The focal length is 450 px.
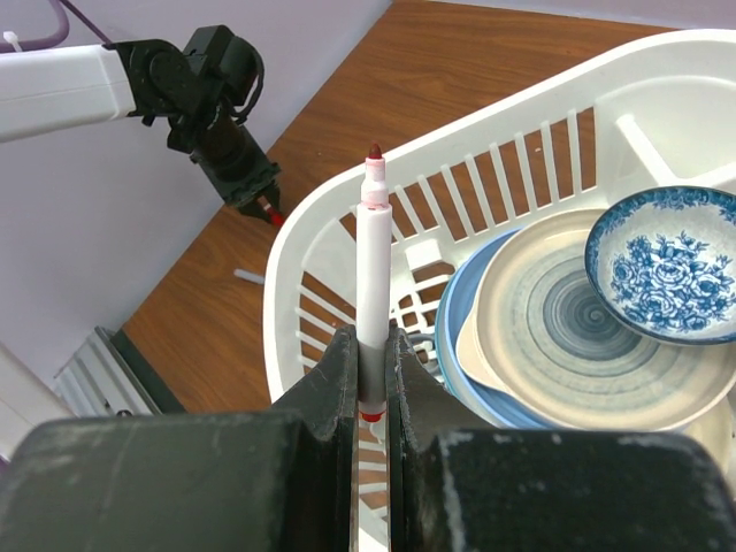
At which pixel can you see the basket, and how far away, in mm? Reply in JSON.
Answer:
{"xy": [483, 127], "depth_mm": 363}

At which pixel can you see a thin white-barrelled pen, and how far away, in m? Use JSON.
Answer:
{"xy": [374, 253], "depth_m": 0.115}

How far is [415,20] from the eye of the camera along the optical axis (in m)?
0.718

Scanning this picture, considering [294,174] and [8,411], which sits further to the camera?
[294,174]

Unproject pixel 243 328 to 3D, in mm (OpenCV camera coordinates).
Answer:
(-171, 58, 578)

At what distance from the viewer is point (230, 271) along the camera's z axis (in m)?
0.632

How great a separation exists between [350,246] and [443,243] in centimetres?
9.7

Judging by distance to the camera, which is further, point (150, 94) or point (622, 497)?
point (150, 94)

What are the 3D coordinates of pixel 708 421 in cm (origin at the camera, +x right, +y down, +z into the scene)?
(24.0, 10.0, 32.3)

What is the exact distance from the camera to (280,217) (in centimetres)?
62.5

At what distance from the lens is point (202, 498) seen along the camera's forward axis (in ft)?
0.101

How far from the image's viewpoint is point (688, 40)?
0.315 meters

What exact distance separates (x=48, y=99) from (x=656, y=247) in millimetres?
469

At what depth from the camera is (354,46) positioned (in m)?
0.763

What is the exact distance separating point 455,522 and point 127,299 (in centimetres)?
78.0

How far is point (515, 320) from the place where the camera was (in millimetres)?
369

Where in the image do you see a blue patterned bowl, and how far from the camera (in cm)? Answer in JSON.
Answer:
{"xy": [673, 259], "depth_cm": 33.7}

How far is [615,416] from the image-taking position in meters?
0.314

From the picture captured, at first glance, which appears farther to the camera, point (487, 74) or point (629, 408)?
point (487, 74)

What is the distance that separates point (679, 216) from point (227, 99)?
424mm
